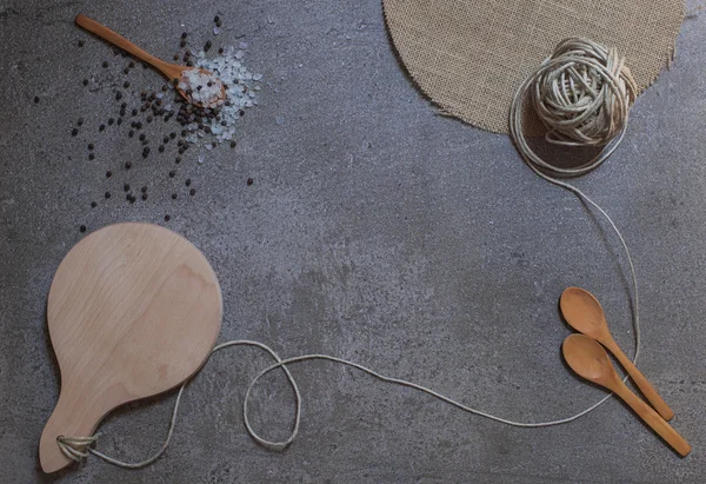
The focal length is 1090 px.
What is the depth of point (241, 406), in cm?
81.6
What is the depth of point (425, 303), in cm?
83.0
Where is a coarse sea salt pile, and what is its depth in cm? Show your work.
Position in the image: (210, 95)
Endpoints: (205, 147), (233, 47)
Apparent size = √((233 - 205)² + (147 - 47)²) = 104 px
Physical size ≈ 8.0 cm
Distance = focal length × physical size / apparent size = 1090 × 8.0 / 104 = 83.8 cm
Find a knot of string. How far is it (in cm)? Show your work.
Position in the image: (577, 103)
Endpoints: (532, 167), (614, 48)
Apparent size = √((614 - 532)² + (167 - 48)²) = 145 px
Physical size ≈ 10.5 cm
Distance = focal length × physical size / apparent size = 1090 × 10.5 / 145 = 78.9 cm
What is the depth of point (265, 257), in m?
0.831
